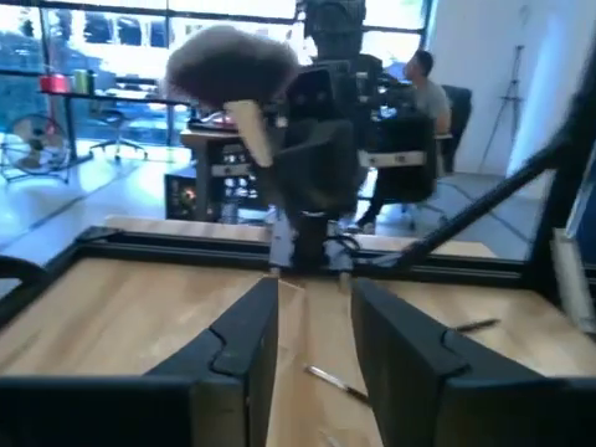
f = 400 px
The camera is separated from point 82,90 by 379cm.
The camera is separated from point 45,191 by 342cm.
The camera is separated from point 319,292 by 59cm.
The camera is separated from point 0,139 by 407cm.
The camera is separated from point 453,61 by 421cm.
The camera is separated from point 122,193 by 357cm.
The depth of point 56,306 is 50cm.
Going straight from point 453,61 to point 0,139 covers 480cm.
